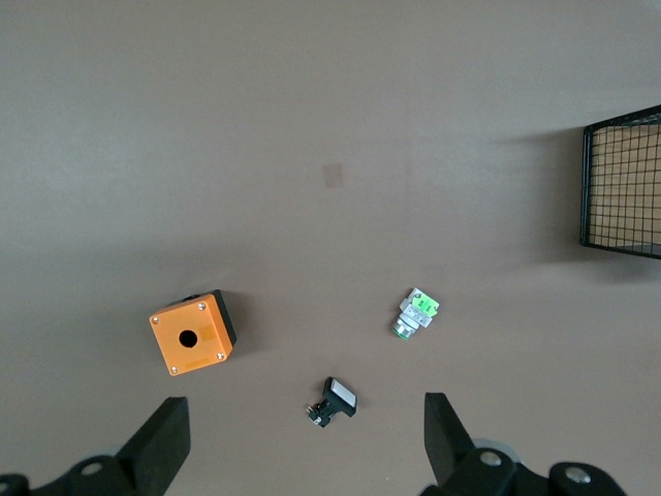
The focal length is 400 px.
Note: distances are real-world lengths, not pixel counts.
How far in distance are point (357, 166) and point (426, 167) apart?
88mm

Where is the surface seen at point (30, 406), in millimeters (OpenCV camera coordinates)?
(-412, 209, 539)

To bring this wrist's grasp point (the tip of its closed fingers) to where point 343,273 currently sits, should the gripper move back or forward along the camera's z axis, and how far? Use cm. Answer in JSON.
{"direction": "forward", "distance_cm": 36.5}

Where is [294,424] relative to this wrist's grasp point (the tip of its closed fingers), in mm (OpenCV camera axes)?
(-44, 177, 392)

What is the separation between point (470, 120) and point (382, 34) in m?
0.153

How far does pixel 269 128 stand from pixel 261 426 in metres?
0.401

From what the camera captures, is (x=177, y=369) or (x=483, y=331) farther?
(x=483, y=331)

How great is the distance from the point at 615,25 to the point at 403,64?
271mm

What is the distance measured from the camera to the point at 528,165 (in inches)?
20.43

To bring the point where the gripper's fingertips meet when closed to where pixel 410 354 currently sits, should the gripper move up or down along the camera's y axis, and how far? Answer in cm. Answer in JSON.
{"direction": "down", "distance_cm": 7.8}

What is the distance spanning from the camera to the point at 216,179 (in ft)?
1.666

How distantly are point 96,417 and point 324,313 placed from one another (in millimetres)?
346

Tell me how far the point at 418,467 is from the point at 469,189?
398 millimetres

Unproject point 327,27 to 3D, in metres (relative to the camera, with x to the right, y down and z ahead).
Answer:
(-0.007, -0.276, 0.488)

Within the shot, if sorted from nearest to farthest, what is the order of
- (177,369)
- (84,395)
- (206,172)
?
(177,369), (206,172), (84,395)

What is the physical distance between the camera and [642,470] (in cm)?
58.4

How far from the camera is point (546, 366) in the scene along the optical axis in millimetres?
557

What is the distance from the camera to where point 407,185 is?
0.517 meters

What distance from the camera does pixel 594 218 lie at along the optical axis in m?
0.529

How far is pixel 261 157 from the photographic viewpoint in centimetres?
50.6

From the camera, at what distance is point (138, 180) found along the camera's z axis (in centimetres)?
50.5

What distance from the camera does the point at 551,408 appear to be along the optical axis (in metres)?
0.566

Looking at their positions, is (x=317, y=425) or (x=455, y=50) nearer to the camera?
(x=455, y=50)

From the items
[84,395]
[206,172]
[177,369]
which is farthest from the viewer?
[84,395]

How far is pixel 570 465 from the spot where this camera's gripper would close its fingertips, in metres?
0.096

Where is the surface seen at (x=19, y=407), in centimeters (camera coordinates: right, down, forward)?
(-42.7, 21.0, 53.9)
